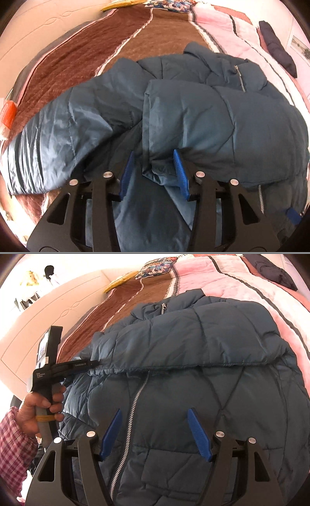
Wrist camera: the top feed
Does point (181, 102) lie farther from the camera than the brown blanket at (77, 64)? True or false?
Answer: False.
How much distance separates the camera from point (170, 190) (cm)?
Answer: 9.9 centimetres.
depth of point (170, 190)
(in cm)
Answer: 9.9 centimetres.
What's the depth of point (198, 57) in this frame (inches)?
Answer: 8.1 inches.
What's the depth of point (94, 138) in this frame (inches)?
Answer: 4.5 inches.
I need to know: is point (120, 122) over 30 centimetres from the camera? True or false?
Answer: False.
